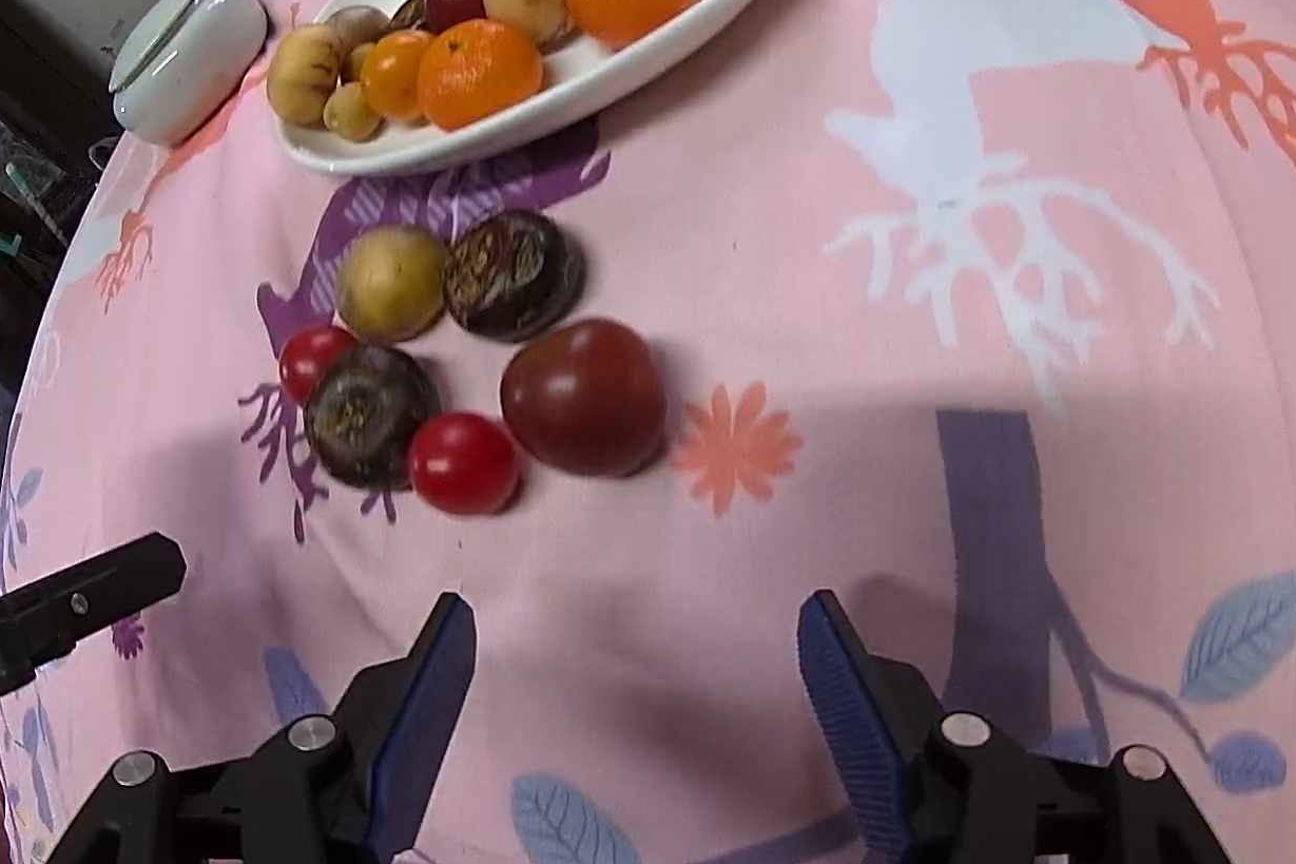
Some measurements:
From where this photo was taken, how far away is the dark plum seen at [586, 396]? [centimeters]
Depth: 14.5 centimeters.
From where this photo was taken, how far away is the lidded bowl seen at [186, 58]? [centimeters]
Depth: 30.2 centimeters.
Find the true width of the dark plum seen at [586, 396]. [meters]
Approximately 0.040 meters.
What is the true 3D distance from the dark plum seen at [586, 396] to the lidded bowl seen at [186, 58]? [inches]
~16.6 inches
